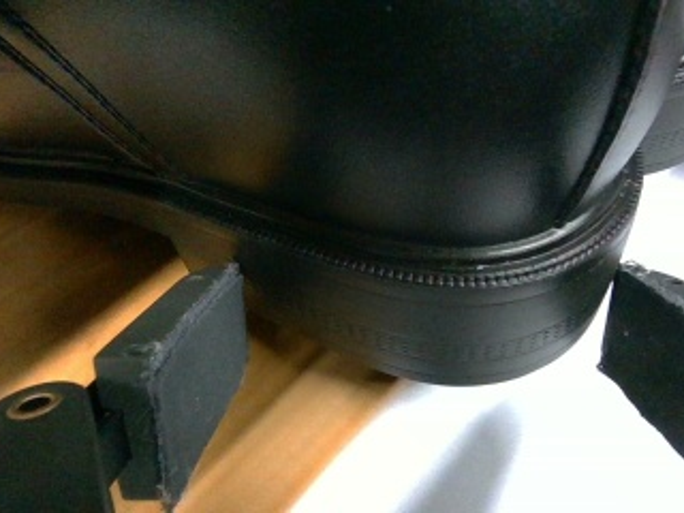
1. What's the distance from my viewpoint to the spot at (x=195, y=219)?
about 3.5 in
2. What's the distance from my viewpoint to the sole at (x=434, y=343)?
about 3.0 in
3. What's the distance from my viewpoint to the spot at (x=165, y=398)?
about 2.6 in
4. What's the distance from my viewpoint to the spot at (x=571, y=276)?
about 2.8 in
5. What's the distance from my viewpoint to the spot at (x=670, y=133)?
about 5.5 in
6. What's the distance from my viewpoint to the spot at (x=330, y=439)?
about 4.5 in
